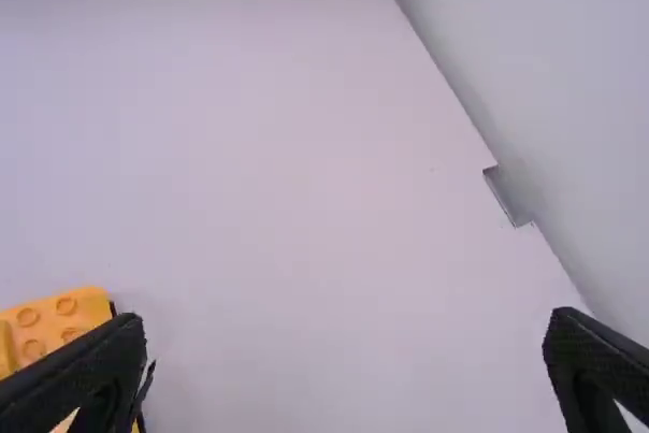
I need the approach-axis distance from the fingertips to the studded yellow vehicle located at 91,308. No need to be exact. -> 0.09 meters
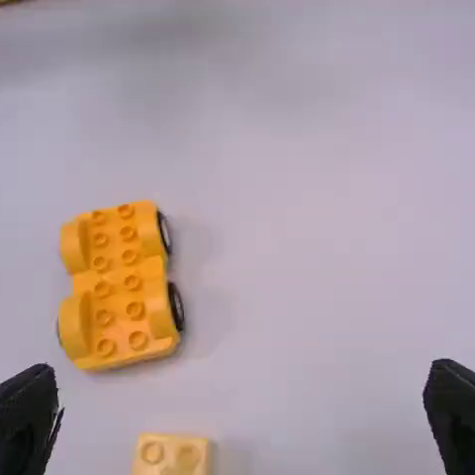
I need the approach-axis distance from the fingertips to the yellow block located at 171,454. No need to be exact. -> 0.04 meters
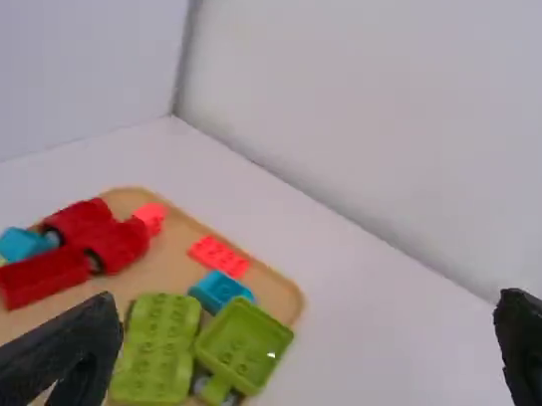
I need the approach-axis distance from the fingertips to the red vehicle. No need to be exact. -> 0.24 meters
